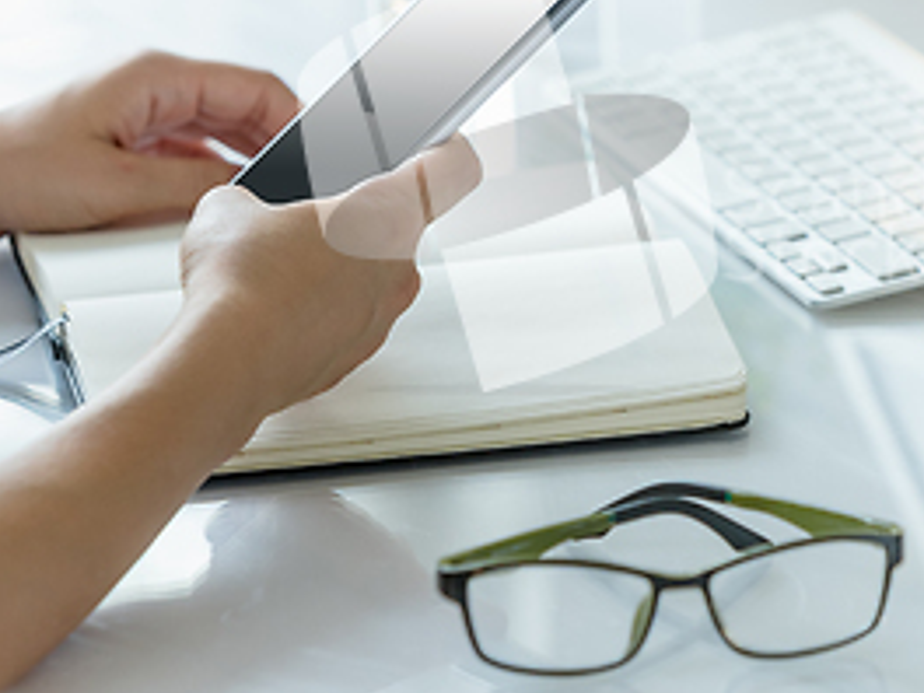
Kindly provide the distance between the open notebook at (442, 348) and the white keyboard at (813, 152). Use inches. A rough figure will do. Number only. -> 8
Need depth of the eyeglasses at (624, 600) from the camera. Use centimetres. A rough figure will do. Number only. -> 76
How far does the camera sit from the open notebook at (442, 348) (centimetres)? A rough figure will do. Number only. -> 85
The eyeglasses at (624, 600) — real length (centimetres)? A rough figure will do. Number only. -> 12
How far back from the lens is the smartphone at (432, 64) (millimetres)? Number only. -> 905
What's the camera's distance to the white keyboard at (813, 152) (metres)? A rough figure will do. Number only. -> 0.99
